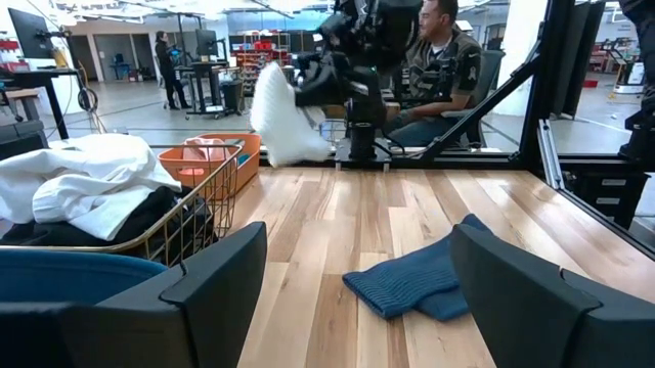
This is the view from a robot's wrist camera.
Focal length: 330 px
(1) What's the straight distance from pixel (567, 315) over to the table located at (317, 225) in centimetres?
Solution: roughly 46.1 centimeters
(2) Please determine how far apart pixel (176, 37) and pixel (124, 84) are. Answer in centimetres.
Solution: roughly 114.2 centimeters
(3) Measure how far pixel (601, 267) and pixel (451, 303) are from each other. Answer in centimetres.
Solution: roughly 21.4 centimeters
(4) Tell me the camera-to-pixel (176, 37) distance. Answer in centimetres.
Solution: roughly 442.4 centimeters
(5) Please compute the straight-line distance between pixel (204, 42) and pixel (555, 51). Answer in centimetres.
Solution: roughly 461.6 centimeters
